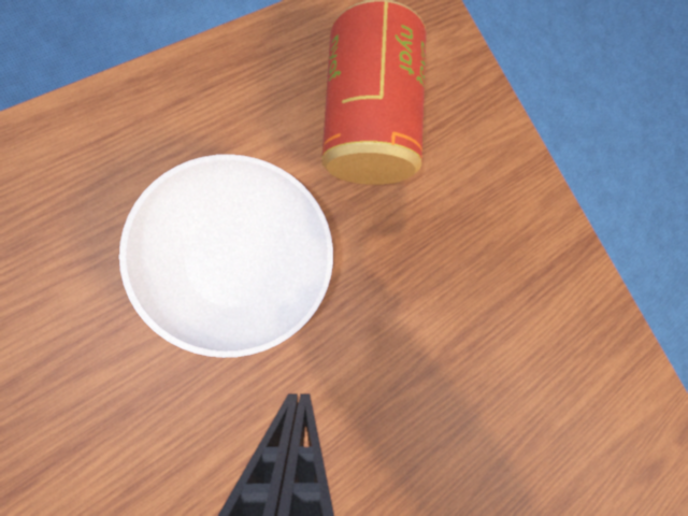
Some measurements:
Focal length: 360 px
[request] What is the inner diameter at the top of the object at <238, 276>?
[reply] approx. 13 centimeters
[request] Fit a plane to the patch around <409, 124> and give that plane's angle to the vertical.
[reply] approx. 66 deg
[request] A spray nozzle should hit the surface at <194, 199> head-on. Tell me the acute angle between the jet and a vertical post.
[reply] approx. 45 deg
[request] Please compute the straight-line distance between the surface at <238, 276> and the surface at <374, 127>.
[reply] approx. 15 centimeters
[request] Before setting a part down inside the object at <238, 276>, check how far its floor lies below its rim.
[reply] approx. 4 centimeters
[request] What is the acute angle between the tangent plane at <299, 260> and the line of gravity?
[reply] approx. 50 deg
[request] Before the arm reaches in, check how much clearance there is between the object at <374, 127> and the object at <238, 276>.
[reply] approx. 3 centimeters
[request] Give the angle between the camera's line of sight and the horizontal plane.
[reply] approx. 75 deg
